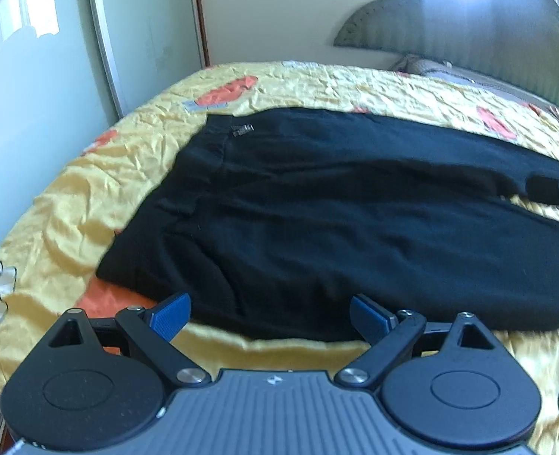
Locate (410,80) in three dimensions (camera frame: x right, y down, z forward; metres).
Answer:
(0.360, -0.400, 0.620)

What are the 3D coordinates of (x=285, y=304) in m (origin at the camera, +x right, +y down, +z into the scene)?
(0.004, 0.048, 0.169)

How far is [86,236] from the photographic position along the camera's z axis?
232mm

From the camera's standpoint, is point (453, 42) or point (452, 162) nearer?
point (452, 162)

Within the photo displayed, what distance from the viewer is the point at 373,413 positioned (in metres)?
0.046

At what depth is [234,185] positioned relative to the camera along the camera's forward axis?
0.894 feet

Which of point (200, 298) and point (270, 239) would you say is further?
point (270, 239)

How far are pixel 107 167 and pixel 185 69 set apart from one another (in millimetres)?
1202

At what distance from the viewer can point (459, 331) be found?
0.076 meters

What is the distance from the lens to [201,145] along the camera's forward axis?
0.331 meters

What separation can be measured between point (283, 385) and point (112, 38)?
1147 millimetres

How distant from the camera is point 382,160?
273 millimetres

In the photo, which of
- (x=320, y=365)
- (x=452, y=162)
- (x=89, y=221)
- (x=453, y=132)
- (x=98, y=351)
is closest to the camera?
(x=98, y=351)

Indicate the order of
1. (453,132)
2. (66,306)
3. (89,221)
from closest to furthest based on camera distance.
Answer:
(66,306)
(89,221)
(453,132)

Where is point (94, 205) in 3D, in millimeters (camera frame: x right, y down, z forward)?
(-211, -26, 266)

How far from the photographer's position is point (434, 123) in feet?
1.338

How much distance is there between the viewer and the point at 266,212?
9.52 inches

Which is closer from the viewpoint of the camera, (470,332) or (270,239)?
(470,332)

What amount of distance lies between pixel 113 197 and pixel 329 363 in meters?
0.279

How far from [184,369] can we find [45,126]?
35.69 inches

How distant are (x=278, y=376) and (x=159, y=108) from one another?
54.0cm

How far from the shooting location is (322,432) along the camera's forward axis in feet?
0.140

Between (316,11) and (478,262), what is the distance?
150.6 centimetres
